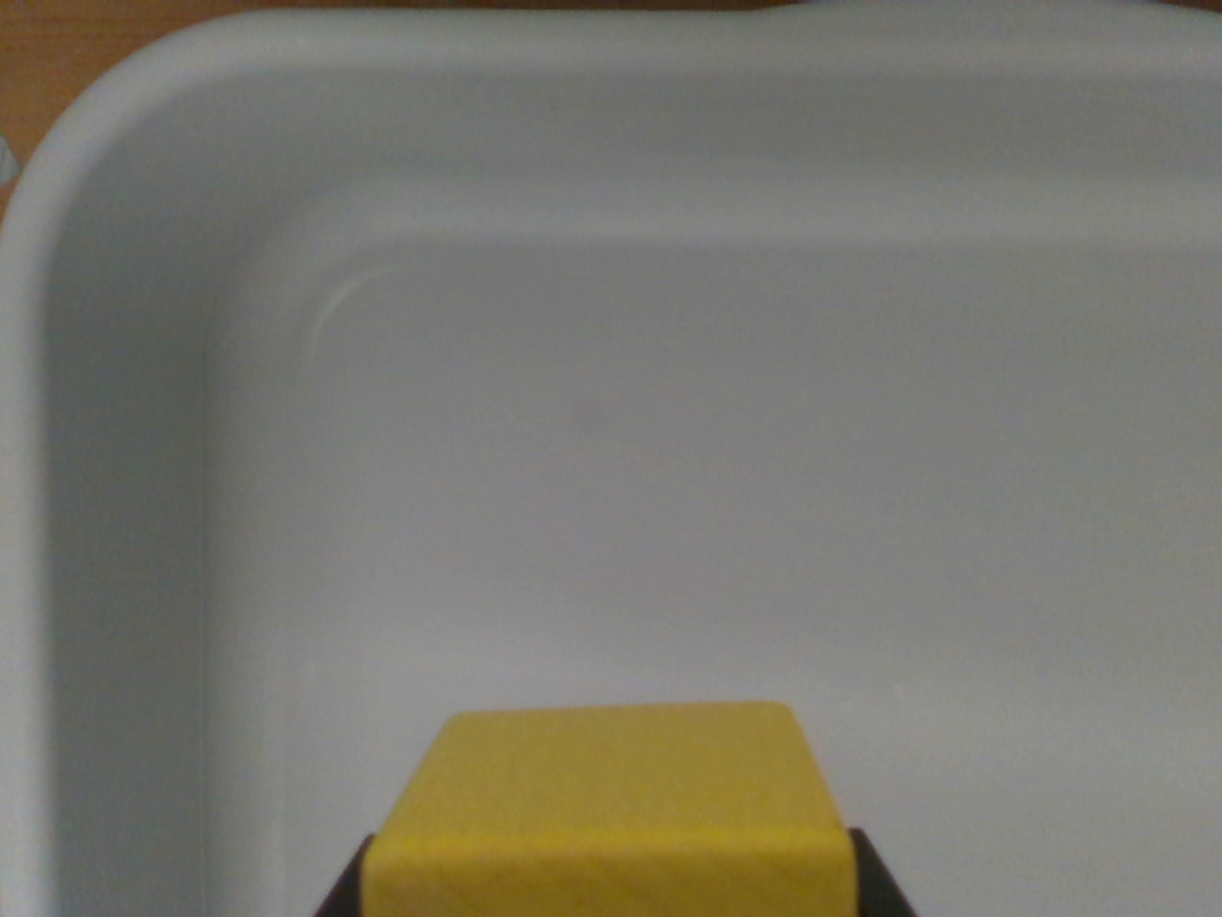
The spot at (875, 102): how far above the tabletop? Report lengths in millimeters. Approximately 94 millimetres.
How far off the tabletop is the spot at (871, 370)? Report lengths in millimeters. Approximately 0 millimetres.
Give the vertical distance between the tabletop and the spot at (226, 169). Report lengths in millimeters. Approximately 59 millimetres.
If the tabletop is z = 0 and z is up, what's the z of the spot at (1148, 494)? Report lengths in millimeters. Approximately 0 millimetres.
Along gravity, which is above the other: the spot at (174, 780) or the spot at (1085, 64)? The spot at (1085, 64).
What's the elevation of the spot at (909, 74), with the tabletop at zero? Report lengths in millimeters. Approximately 113 millimetres.
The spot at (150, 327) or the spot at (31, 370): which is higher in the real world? The spot at (31, 370).
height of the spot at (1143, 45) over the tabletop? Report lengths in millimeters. Approximately 122 millimetres.
